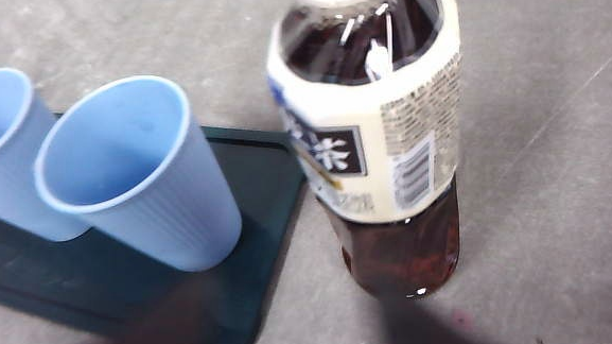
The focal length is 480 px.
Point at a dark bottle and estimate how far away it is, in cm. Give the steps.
Location: (379, 132)
Edge pixels: (277, 104), (458, 104)
Size in the image = 458 - 277 = 181 px
Real size ≈ 5.9 cm
Depth = focal length · real size / size in the image = 480 · 5.9 / 181 = 15.6 cm
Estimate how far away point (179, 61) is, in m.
0.43
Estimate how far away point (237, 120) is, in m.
0.37
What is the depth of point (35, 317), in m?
0.32
